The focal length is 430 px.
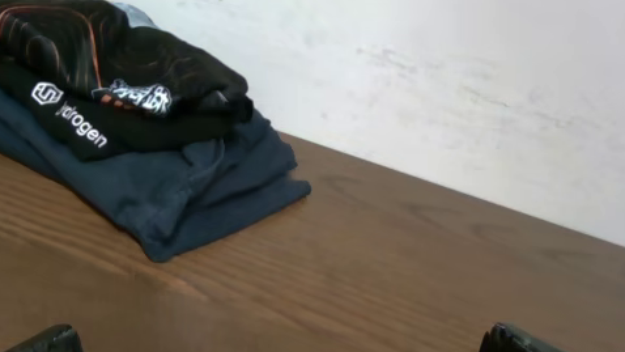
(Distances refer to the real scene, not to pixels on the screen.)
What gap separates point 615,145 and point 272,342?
55.9 centimetres

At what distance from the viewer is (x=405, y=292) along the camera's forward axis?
39.6cm

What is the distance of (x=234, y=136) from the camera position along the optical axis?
1.464 feet

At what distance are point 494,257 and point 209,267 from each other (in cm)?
34.6

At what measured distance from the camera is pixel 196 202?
0.348 metres

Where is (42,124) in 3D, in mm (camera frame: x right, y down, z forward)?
(-218, -41, 330)

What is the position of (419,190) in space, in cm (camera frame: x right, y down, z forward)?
(14.6, 2.1, 59.9)

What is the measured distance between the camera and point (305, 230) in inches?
16.69

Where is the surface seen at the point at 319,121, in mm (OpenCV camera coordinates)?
(9, -76, 603)

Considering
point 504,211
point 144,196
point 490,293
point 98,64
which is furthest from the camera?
point 504,211

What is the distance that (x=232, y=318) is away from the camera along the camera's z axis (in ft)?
0.985

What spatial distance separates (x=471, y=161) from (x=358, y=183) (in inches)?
7.23

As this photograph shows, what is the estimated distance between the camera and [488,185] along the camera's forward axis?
0.640 metres

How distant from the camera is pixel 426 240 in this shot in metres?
0.489

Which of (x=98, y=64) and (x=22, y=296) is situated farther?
(x=98, y=64)

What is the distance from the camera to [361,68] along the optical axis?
0.568 m

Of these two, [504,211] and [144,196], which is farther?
[504,211]

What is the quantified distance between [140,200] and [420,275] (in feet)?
0.904

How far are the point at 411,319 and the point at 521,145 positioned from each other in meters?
0.357

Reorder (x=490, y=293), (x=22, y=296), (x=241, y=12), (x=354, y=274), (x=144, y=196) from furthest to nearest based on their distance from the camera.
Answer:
1. (x=241, y=12)
2. (x=490, y=293)
3. (x=354, y=274)
4. (x=144, y=196)
5. (x=22, y=296)

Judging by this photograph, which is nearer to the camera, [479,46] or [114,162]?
[114,162]

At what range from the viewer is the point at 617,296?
0.528 m

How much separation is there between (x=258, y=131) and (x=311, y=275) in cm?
19.1
